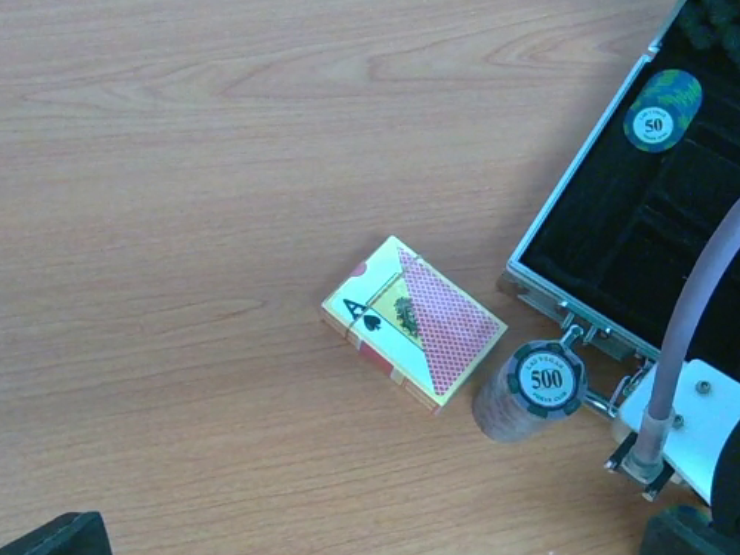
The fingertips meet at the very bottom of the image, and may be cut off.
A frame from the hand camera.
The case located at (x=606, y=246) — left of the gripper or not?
No.
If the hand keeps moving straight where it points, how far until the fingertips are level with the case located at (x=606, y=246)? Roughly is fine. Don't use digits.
Twenty-nine centimetres.
